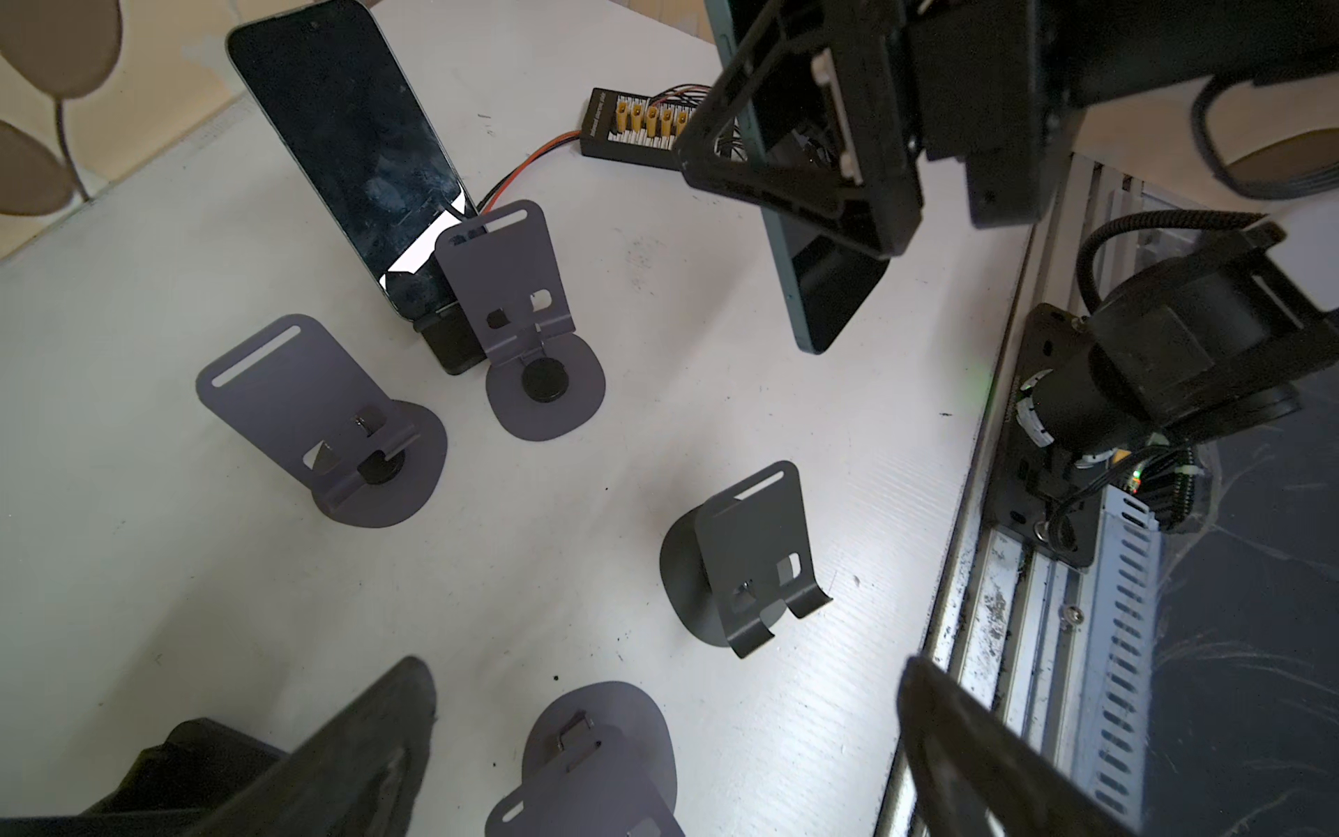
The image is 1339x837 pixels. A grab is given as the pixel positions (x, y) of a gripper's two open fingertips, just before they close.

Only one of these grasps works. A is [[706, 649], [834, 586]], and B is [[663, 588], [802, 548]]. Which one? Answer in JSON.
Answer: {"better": "A", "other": "slips"}

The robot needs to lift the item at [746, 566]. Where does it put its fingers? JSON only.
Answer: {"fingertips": [[674, 583], [829, 521]]}

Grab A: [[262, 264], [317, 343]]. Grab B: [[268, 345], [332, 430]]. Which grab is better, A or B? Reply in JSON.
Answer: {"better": "B", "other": "finger_hits_object"}

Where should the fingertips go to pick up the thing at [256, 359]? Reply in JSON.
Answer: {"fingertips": [[225, 453], [349, 328]]}

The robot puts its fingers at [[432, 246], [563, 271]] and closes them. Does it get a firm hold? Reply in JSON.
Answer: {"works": false, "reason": "slips"}

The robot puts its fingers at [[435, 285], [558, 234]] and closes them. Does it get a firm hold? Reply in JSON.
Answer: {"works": true}

